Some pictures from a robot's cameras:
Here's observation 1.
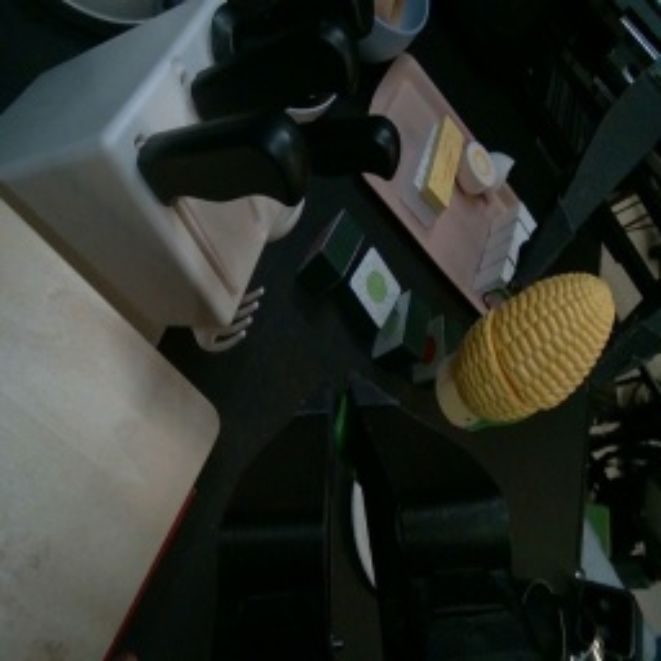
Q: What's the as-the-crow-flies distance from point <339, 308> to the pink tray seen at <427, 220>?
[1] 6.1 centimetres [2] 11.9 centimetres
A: [2]
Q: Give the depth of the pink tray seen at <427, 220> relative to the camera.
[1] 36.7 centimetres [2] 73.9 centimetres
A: [1]
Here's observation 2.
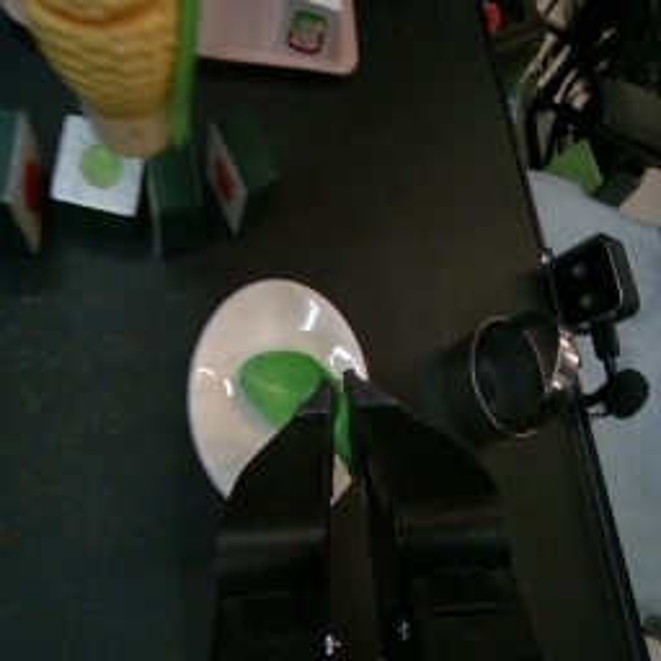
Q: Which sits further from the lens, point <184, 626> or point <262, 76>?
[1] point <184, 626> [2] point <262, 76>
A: [2]
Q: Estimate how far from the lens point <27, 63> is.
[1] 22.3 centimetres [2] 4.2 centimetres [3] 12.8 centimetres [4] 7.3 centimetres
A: [1]
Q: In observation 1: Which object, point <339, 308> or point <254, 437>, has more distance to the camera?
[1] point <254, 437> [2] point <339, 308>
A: [2]
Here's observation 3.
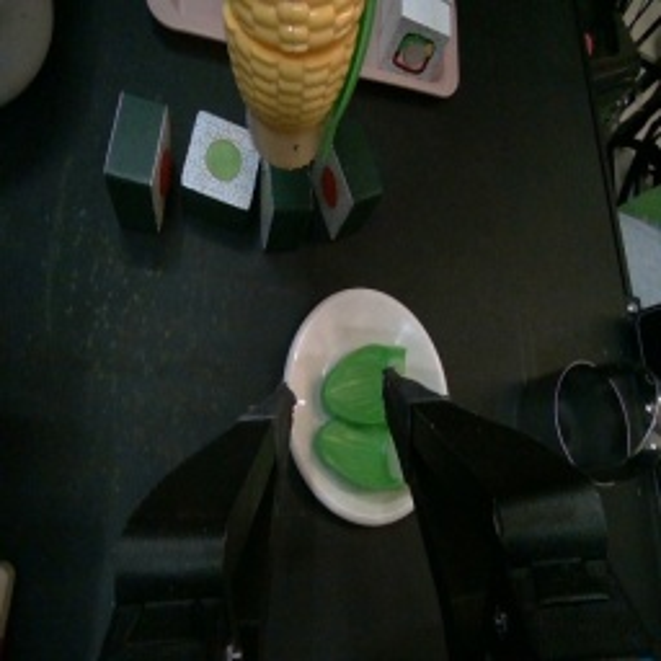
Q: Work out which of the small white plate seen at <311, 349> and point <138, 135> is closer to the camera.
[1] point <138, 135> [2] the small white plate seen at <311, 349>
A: [1]
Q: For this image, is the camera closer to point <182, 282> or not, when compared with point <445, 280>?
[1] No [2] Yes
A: [2]
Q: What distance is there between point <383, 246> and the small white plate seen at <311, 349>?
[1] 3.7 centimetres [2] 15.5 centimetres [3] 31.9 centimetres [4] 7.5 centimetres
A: [4]
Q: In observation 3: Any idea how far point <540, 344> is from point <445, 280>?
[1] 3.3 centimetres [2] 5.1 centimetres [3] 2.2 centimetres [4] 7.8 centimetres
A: [4]
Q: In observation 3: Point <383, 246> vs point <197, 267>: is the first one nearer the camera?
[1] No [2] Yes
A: [1]
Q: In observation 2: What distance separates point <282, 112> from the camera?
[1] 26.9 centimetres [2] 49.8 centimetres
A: [1]
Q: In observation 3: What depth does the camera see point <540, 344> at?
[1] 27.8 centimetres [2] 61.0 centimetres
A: [1]
